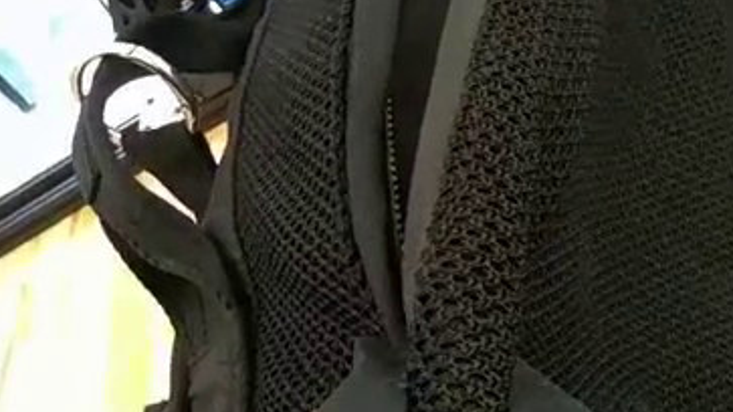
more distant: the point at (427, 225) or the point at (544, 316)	The point at (544, 316)
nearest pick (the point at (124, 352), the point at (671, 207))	The point at (671, 207)
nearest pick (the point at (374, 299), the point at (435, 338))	The point at (435, 338)
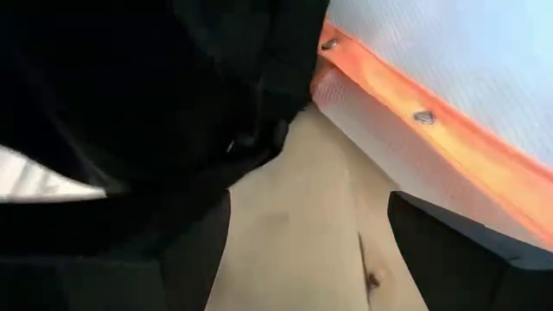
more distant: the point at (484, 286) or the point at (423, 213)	The point at (423, 213)
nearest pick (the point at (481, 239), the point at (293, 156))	The point at (481, 239)
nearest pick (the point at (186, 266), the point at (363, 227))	The point at (186, 266)
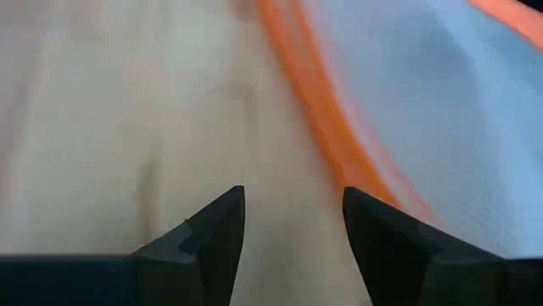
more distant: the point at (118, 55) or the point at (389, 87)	The point at (389, 87)
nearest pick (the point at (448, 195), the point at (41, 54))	The point at (41, 54)
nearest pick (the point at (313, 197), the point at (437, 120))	The point at (313, 197)
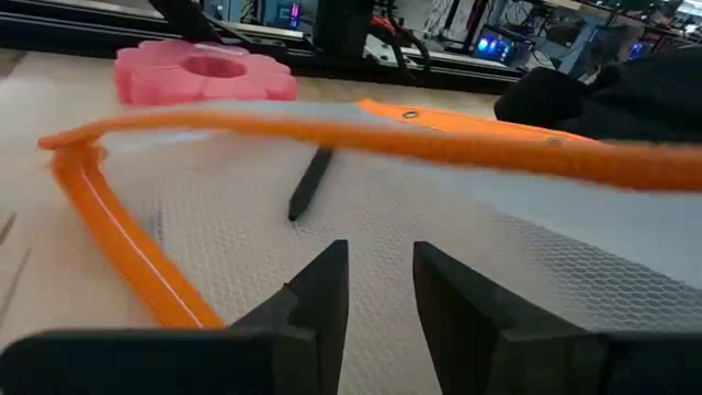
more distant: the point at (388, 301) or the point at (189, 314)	The point at (388, 301)
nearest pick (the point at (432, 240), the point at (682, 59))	The point at (432, 240)
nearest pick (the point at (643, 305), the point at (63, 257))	The point at (63, 257)
